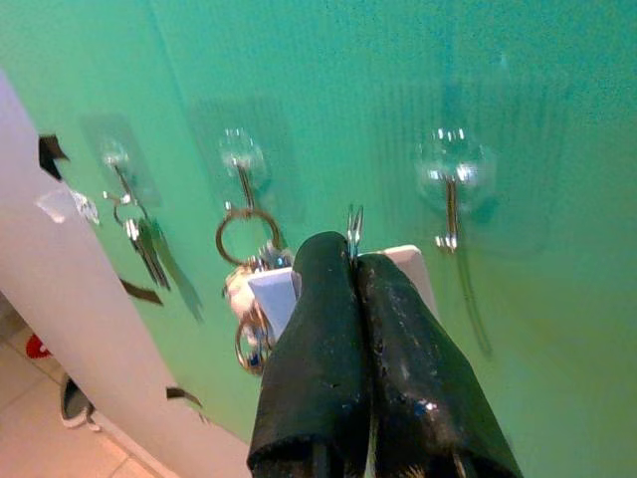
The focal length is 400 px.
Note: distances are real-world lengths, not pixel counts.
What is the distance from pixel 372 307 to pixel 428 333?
0.038 ft

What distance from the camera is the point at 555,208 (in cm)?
11.7

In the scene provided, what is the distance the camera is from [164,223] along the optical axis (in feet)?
0.793

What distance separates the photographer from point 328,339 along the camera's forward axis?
0.063m

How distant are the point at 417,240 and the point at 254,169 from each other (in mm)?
75

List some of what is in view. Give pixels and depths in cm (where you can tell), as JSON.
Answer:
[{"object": "free hook", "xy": [450, 199], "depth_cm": 13.2}, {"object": "key ring", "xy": [353, 221]}]

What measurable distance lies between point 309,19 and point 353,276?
8.3 centimetres

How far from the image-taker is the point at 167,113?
18.6 centimetres

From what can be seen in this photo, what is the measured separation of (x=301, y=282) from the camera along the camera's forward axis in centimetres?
8.4

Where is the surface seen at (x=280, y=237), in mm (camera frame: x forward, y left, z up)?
(188, 18, 0)

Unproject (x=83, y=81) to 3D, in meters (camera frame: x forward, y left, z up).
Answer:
(0.210, 0.122, 0.081)

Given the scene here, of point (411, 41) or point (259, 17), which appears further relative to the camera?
point (259, 17)

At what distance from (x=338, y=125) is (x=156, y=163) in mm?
119

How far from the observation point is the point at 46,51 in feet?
0.696

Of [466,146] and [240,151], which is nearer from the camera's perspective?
[466,146]

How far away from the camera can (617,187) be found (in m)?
0.106

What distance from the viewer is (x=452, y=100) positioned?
11.5 centimetres

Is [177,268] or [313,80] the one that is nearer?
[313,80]
